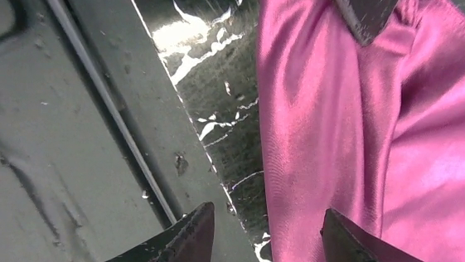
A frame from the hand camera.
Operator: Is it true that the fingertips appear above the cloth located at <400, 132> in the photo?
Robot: no
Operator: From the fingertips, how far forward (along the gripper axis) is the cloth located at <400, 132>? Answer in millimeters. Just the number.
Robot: 53
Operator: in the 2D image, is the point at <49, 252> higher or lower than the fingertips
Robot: lower
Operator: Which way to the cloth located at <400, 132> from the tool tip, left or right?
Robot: right
